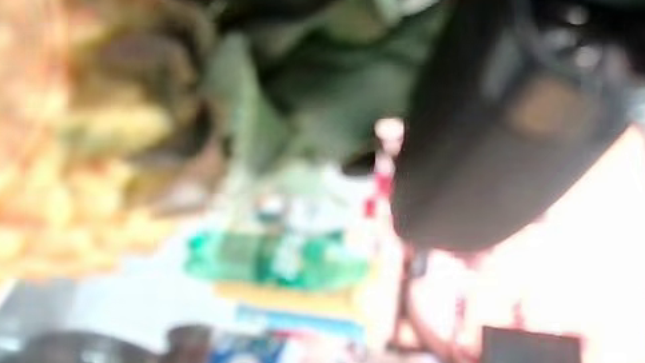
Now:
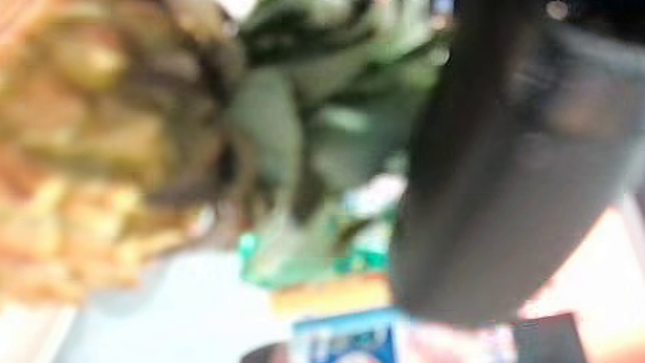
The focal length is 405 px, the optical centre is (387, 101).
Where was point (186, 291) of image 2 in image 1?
[133, 266]
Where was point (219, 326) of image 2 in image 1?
[161, 296]
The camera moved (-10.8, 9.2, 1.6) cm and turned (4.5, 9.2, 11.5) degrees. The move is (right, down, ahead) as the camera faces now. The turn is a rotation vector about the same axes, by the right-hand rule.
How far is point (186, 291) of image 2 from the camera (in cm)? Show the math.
Match in image 1: (133, 266)
Lens distortion: small
Without the rotation = (133, 266) rotated by (-4.5, -9.2, -11.5) degrees = (68, 391)
Shift in x = 68 − 186 = -118 px
Pixels from centre = 68 − 387 = -319 px
Depth = (focal length × move right − pixels from centre × move ahead) ÷ shift = (405 × (-10.8) − (-319) × 1.6) ÷ (-118) = (-4374 − (-510.4)) ÷ (-118) = -3863.6 ÷ (-118) = 32.7 cm
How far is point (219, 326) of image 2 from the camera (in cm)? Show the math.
Match in image 1: (161, 296)
Lens distortion: small
Without the rotation = (161, 296) rotated by (-4.5, -9.2, -11.5) degrees = (109, 416)
Shift in x = 109 − 219 = -110 px
Pixels from centre = 109 − 387 = -278 px
Depth = (focal length × move right − pixels from centre × move ahead) ÷ shift = (405 × (-10.8) − (-278) × 1.6) ÷ (-110) = (-4374 − (-444.8)) ÷ (-110) = -3929.2 ÷ (-110) = 35.7 cm
